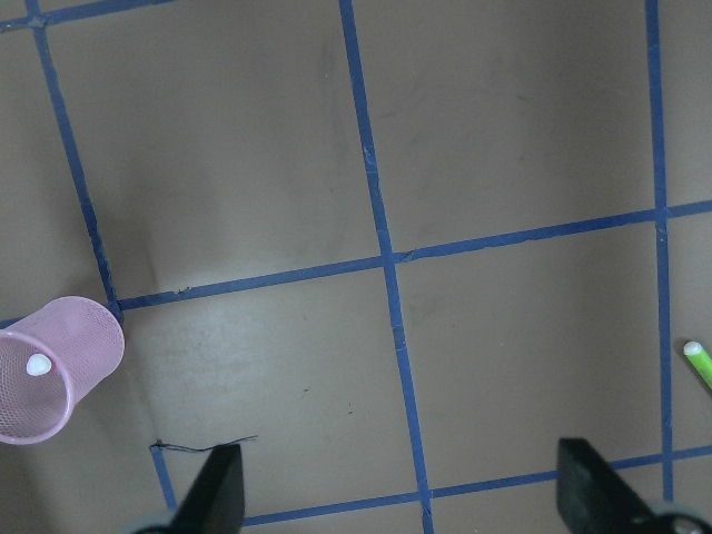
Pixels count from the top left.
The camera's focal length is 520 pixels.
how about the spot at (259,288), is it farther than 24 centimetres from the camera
yes

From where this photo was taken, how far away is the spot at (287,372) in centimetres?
47.6

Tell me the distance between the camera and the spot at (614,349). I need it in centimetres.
47.3

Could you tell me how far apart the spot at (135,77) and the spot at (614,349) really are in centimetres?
47.7

